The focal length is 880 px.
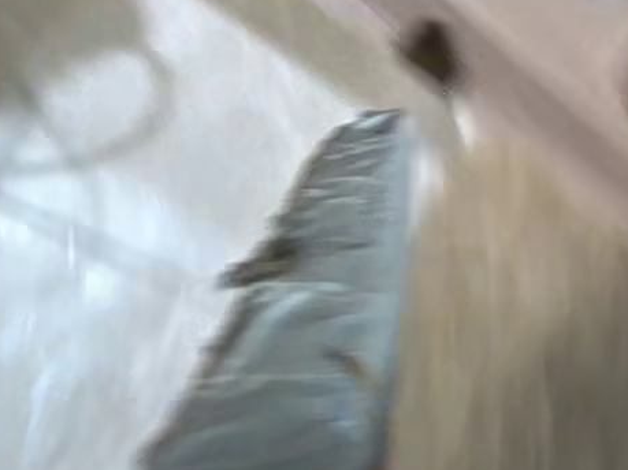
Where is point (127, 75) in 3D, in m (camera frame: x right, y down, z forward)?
(-0.115, -0.102, 0.592)

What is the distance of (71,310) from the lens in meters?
0.652

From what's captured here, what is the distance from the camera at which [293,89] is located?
632mm

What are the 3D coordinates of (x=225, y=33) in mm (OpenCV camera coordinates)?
(-56, -134, 602)

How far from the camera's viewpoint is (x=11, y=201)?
60.5cm

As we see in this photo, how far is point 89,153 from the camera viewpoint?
60.7 cm

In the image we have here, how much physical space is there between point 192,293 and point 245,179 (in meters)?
0.095

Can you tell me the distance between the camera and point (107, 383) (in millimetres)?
686

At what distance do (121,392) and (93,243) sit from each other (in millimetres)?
125

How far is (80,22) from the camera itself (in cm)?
57.0

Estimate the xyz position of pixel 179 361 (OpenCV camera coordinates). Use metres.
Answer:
(-0.095, 0.096, 0.696)

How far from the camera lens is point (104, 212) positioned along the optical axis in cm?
62.9

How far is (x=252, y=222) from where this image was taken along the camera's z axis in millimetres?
671

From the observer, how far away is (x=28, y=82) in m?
0.576
